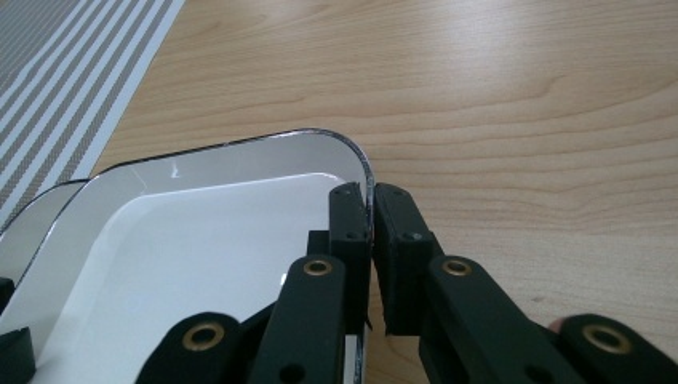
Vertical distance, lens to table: 5.4 in.
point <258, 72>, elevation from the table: 0.0 in.
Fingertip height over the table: 1.6 in.
